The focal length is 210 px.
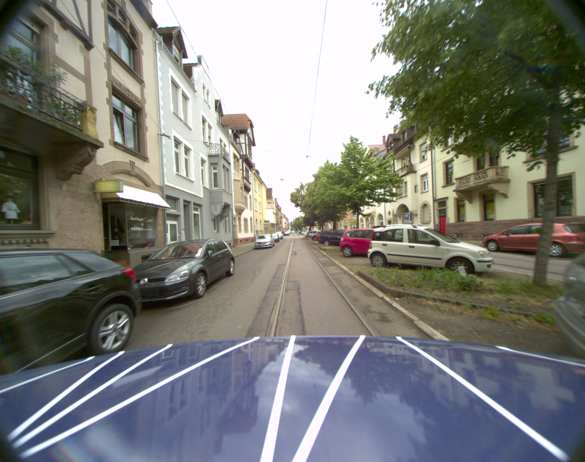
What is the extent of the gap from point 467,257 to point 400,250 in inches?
67.0

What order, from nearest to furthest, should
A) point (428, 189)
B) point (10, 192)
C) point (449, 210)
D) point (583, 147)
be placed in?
point (10, 192)
point (583, 147)
point (449, 210)
point (428, 189)

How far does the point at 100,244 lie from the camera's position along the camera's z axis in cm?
717

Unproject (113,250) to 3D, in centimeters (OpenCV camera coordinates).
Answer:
(-728, 72, 829)

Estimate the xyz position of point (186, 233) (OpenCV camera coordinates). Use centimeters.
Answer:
(-703, -1, 1350)

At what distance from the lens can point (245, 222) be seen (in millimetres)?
28661

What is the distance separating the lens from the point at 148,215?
10036 millimetres

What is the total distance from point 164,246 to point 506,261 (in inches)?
620

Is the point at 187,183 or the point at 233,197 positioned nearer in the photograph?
the point at 187,183

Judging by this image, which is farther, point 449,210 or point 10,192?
point 449,210

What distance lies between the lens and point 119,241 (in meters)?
10.2

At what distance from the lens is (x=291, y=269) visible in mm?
8916

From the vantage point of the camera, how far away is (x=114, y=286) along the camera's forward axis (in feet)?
9.61

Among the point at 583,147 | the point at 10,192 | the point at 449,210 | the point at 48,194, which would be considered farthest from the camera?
the point at 449,210

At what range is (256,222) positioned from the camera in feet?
124

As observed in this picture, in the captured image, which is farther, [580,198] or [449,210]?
[449,210]

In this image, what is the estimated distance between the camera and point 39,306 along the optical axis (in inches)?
81.4

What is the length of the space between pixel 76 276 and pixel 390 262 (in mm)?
7511

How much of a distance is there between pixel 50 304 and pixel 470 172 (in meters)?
24.2

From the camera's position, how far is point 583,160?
10.7m

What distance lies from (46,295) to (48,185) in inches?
206

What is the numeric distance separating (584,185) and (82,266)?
19.9 meters

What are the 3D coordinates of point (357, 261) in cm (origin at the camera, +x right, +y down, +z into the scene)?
(310, 138, 1000)
